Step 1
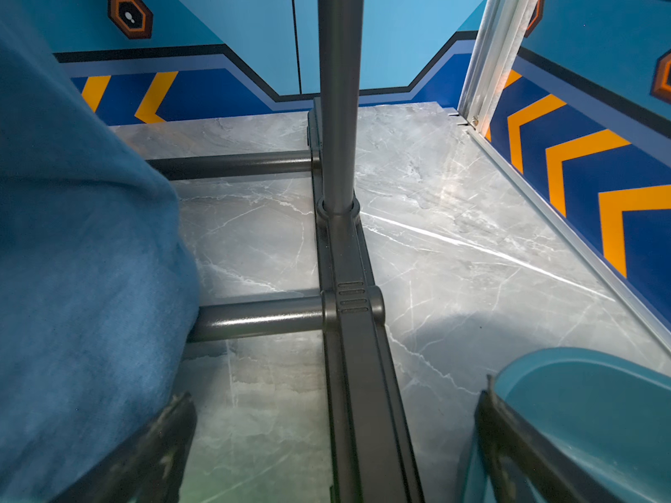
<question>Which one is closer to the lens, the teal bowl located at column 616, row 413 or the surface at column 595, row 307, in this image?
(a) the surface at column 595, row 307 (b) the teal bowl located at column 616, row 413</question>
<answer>(b)</answer>
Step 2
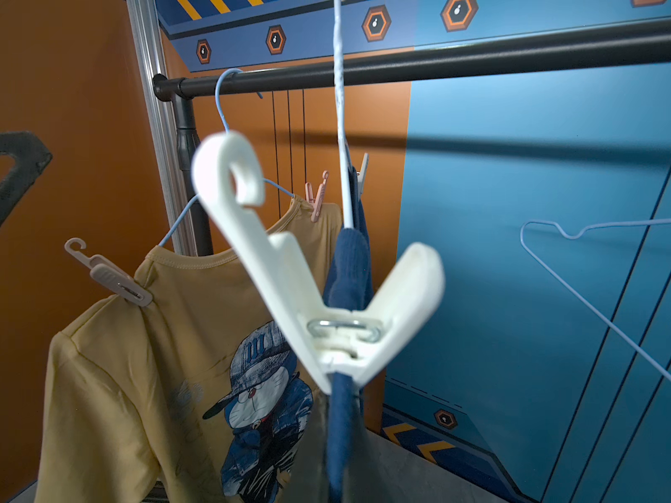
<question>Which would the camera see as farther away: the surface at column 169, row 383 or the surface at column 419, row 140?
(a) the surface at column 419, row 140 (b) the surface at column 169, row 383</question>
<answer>(a)</answer>
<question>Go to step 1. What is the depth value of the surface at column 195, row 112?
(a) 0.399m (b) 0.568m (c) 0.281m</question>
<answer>(a)</answer>
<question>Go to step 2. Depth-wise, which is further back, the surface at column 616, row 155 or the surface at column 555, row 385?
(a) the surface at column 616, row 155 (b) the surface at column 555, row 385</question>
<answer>(b)</answer>
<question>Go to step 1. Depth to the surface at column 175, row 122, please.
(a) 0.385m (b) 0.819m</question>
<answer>(a)</answer>
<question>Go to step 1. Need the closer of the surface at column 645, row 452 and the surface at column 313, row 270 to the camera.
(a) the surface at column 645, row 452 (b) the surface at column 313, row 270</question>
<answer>(a)</answer>
